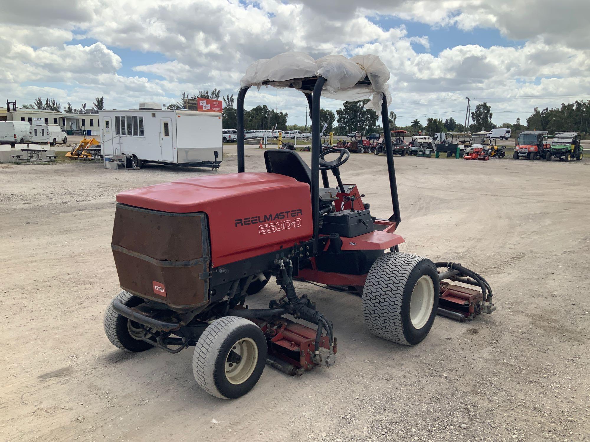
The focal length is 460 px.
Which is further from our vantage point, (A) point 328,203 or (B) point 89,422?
(A) point 328,203

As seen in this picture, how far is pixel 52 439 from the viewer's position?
10.2 feet

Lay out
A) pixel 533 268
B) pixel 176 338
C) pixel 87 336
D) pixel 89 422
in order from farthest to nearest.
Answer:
pixel 533 268 > pixel 87 336 > pixel 176 338 > pixel 89 422

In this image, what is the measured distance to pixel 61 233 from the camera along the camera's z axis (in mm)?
8883

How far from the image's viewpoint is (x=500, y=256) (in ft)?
25.3

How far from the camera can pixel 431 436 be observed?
320cm

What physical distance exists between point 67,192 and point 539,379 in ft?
44.9

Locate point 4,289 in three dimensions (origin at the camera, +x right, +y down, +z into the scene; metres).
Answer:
(-3.73, 0.88, 5.88)

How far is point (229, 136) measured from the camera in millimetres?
48375

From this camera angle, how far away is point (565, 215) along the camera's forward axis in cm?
1145

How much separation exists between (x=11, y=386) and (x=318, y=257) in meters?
2.98

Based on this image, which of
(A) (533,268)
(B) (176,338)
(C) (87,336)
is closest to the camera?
(B) (176,338)

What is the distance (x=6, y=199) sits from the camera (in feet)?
41.1

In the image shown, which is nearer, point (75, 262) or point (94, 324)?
point (94, 324)

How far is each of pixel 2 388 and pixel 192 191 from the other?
7.27 ft

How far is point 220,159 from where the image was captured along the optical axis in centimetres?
2167

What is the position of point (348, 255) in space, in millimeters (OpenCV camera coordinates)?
(557, 360, 4805)

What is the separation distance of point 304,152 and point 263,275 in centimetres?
2914

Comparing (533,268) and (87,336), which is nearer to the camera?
(87,336)

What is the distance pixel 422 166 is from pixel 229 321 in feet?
83.6

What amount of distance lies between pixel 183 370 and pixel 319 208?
199cm

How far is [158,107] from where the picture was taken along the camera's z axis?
2053cm

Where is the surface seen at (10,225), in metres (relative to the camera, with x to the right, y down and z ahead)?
(-5.90, 0.09, 9.53)
